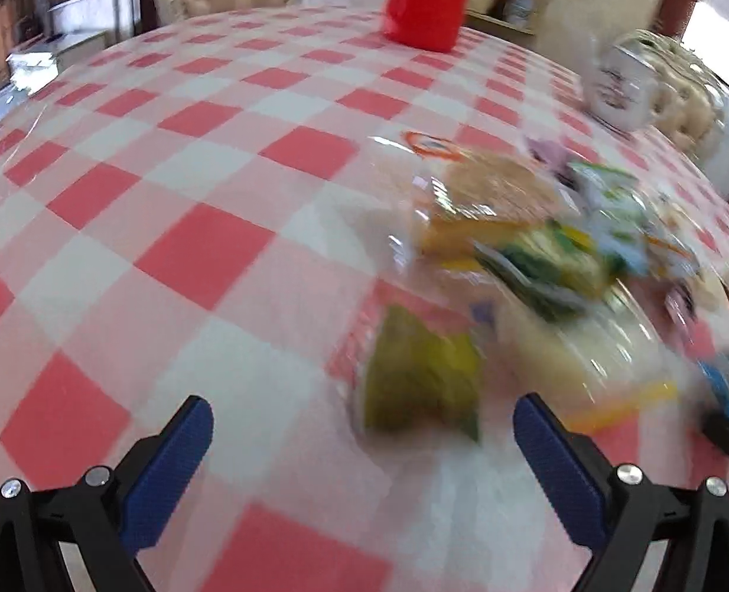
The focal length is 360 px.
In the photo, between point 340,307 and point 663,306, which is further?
point 663,306

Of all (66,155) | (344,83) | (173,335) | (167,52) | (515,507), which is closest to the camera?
(515,507)

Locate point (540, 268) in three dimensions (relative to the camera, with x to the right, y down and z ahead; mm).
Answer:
(61, -10, 116)

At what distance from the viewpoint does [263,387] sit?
0.444 ft

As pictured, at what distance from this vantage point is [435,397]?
0.367 feet

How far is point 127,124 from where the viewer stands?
24.1 centimetres

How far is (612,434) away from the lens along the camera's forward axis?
5.63 inches

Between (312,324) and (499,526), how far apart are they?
116 mm

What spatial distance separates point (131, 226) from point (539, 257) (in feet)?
0.667

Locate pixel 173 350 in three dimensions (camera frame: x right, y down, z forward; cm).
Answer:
(-8.0, 2.3, 13.7)

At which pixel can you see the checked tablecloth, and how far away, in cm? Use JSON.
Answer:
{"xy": [188, 263], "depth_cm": 16.5}

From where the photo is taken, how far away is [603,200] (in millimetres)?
191

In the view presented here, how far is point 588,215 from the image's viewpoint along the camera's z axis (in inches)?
7.92

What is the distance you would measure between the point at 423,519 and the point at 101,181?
270mm

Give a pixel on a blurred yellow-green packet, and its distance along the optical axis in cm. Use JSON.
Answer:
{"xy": [419, 381], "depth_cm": 11.4}

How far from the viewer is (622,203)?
191 mm

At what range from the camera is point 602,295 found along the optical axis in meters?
0.121

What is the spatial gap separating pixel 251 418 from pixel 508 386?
11.1cm

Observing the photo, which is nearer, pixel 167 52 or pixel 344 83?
pixel 344 83
